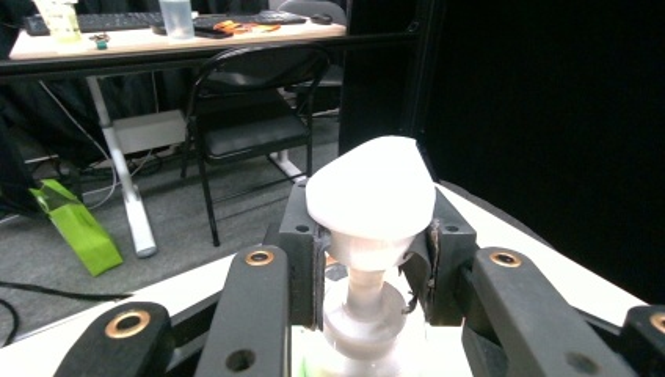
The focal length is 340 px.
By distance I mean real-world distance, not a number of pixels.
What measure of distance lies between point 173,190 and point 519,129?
1.49m

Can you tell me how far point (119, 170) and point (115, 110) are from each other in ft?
1.35

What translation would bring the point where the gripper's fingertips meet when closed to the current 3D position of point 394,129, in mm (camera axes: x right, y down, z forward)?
(269, -274, 1425)

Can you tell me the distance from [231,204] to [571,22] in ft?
4.49

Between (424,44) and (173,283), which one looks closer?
(173,283)

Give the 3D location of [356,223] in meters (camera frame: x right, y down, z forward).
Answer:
(0.006, 0.009, 0.084)

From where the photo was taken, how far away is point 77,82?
1474 millimetres

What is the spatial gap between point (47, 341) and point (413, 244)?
392 mm

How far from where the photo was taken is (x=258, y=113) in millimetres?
1281

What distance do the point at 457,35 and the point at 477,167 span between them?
498 mm

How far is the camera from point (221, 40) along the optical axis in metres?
1.02

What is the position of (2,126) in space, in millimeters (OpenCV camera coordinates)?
(-1009, -190, 1035)

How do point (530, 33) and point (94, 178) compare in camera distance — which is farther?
point (94, 178)

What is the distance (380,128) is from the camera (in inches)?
60.20

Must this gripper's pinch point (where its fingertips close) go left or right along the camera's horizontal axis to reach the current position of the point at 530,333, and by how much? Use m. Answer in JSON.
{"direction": "right", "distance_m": 0.021}

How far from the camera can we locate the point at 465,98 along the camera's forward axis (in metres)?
1.28

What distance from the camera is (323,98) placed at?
2.30 metres

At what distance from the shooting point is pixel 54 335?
1.067 ft

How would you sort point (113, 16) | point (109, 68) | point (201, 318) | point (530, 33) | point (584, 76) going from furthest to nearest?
1. point (113, 16)
2. point (530, 33)
3. point (584, 76)
4. point (109, 68)
5. point (201, 318)

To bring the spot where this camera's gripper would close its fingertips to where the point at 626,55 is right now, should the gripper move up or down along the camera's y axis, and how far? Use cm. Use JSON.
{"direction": "up", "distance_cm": 34.0}

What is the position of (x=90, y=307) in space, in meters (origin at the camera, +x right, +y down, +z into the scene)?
(-0.773, 0.377, 1.075)

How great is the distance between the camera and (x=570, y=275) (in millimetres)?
415

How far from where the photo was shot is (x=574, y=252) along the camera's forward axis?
3.595ft

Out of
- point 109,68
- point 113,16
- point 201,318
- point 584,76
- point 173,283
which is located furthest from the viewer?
point 113,16

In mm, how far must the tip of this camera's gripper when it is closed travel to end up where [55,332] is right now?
375

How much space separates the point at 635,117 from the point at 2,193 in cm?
183.5

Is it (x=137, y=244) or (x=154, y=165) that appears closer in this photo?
(x=137, y=244)
